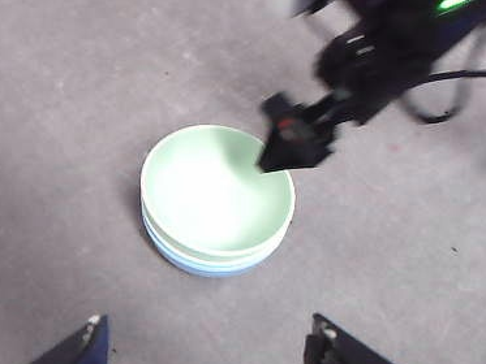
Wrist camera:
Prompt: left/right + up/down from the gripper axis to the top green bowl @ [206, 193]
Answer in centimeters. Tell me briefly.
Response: The gripper should go 0.3 cm left and 10.9 cm down.

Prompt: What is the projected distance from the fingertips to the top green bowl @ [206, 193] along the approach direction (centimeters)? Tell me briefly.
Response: 43.5 cm in the pointing direction.

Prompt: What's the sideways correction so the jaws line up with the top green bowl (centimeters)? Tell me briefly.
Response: It's 0.3 cm left.

